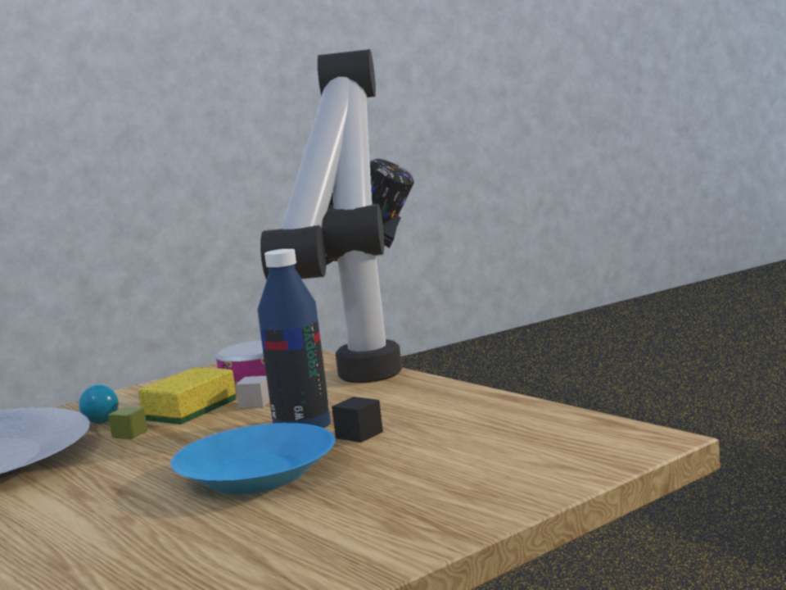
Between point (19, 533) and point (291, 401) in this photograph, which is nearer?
point (19, 533)

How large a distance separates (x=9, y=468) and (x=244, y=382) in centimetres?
26.5

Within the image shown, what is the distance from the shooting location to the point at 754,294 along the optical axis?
483.0 centimetres

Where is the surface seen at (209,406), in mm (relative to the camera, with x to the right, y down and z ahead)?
(-206, 124, 1238)

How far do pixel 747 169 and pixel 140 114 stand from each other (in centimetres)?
297.4

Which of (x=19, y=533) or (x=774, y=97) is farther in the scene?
(x=774, y=97)

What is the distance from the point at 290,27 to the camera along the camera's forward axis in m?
4.040

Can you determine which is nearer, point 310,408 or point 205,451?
point 205,451

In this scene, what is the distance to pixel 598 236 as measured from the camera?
488.4cm

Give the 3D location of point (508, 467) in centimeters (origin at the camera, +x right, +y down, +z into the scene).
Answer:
(10.0, 15.1, 96.5)

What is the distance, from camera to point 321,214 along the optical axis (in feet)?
4.131

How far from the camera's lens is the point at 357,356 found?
4.187 feet

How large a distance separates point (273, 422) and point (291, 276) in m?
0.155

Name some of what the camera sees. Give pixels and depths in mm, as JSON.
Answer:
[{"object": "ball", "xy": [98, 403], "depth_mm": 1217}, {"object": "sponge", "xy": [187, 395], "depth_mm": 1206}]

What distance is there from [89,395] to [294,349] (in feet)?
0.883

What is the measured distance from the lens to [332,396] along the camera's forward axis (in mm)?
1245

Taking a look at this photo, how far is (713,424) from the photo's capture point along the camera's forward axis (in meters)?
3.251

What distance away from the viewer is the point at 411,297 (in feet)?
14.547
